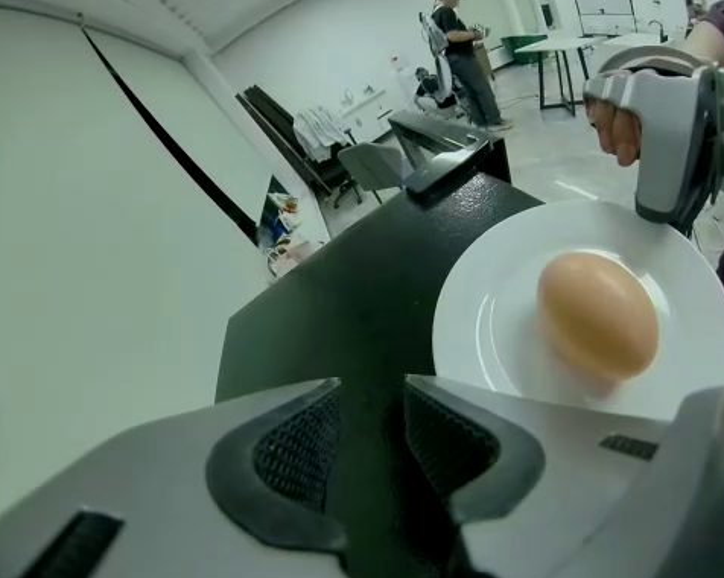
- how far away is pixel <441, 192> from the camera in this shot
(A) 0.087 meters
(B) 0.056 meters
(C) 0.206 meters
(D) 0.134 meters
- (C) 0.206 meters
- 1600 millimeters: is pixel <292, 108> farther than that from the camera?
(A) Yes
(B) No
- (A) Yes
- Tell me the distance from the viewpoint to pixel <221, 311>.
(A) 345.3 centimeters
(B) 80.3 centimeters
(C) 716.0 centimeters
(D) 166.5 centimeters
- (B) 80.3 centimeters
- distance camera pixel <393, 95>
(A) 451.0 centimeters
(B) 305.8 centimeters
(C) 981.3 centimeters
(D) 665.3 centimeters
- (B) 305.8 centimeters
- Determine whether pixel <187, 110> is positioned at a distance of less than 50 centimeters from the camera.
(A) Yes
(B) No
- (B) No
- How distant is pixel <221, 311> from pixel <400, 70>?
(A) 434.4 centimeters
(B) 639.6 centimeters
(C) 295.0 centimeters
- (A) 434.4 centimeters
